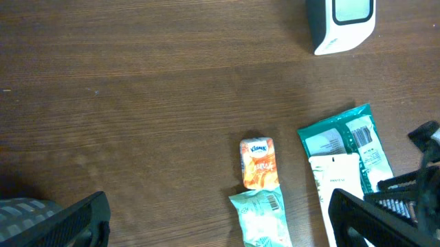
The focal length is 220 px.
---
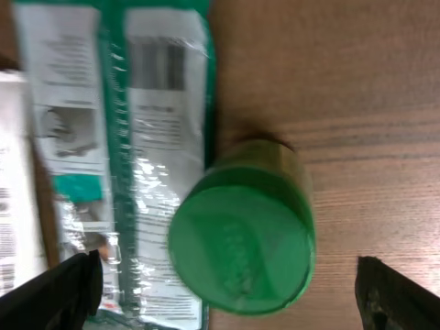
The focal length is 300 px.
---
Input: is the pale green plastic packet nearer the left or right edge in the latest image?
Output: Left.
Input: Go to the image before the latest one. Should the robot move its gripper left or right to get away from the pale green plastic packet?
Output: Left.
